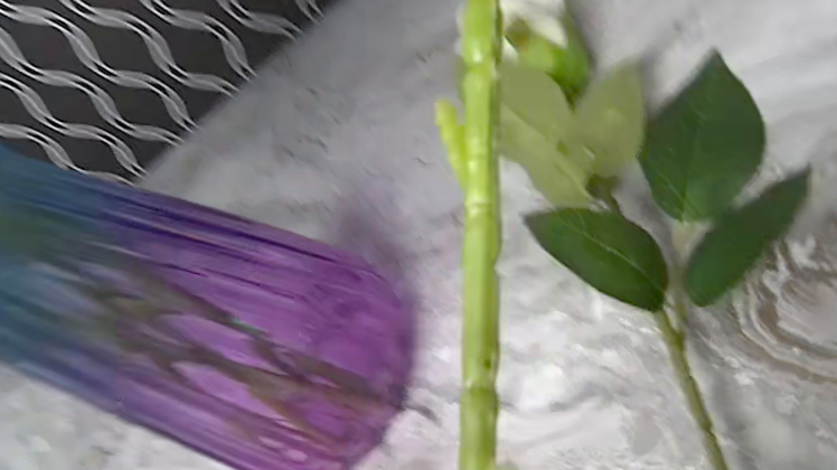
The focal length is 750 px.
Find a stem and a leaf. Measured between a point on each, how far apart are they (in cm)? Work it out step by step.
Stem: pixel (661, 316), depth ≈ 27.1 cm
Leaf: pixel (751, 227), depth ≈ 26.2 cm
Difference across the image ≈ 4.1 cm
Depth difference = 27.1 − 26.2 = 0.9 cm
Distance = √(difference across the image² + depth difference²) = √(4.1² + 0.9²) = 4.2 cm
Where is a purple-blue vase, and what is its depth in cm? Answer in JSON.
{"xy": [199, 320], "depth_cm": 28.8}
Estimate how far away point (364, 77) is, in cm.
47.5
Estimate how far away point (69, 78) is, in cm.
62.3
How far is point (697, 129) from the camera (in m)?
0.280
